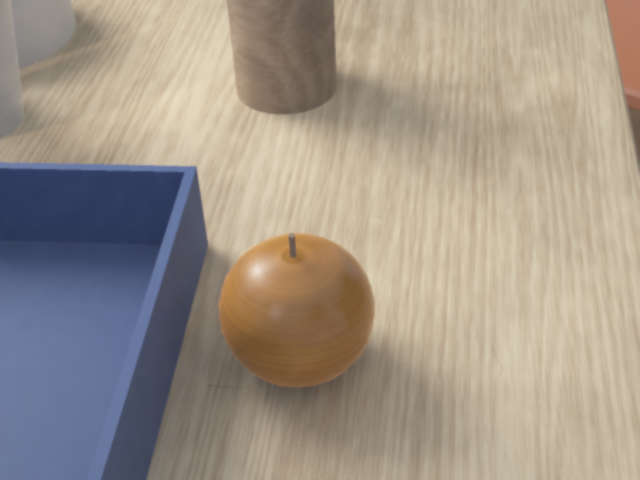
How far does the camera sit from pixel (28, 451), in inches? A rough figure will do. Answer in a sentence.

The depth is 14 in.

depth of pixel (311, 362)
Give it in inches. A rough figure will do. Tell me briefly.

Close to 14 in.

Which is closer to the camera if you compare pixel (87, 228) and pixel (261, 84)? Answer in a sentence.

It looks like pixel (87, 228) is nearer.

Depth reading at pixel (2, 346), in inches? A rough figure will do. Tell me briefly.

Close to 16 in.

